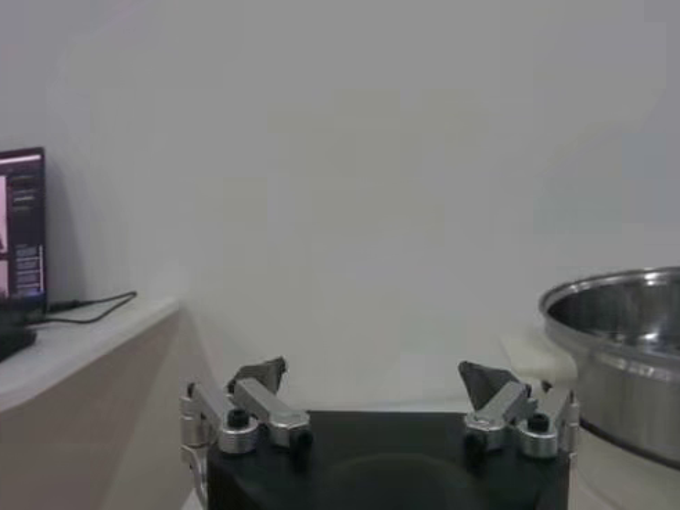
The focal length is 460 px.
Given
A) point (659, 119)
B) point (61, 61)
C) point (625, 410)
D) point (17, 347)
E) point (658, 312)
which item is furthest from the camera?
point (61, 61)

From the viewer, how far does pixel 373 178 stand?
0.682 meters

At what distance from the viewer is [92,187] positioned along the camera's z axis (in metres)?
0.737

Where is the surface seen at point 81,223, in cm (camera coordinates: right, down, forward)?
(-41.6, -5.0, 74.6)

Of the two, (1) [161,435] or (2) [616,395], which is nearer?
(2) [616,395]

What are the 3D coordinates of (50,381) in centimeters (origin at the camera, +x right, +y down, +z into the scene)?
(-27.8, 12.2, 44.5)

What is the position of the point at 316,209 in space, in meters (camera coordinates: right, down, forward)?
(-0.035, -0.068, 0.698)

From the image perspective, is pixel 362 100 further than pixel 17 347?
Yes

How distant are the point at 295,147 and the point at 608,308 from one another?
469 millimetres

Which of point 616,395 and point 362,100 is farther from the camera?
point 362,100

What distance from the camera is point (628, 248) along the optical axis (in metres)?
0.653

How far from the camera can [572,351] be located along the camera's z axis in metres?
0.343

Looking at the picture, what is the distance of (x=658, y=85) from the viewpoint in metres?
0.617

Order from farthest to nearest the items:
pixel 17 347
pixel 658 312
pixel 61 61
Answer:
pixel 61 61 > pixel 17 347 > pixel 658 312

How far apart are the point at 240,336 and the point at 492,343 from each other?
0.397 m

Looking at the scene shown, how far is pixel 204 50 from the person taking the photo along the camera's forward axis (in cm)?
68.8

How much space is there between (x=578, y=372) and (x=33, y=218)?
760 millimetres

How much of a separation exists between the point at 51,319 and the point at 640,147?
2.808 ft

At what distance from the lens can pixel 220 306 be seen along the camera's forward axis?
0.734 meters

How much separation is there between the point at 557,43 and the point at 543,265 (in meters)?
0.316

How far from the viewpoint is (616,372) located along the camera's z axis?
0.302m

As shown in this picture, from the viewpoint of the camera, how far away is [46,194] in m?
0.714

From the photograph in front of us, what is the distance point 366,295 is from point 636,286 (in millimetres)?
362
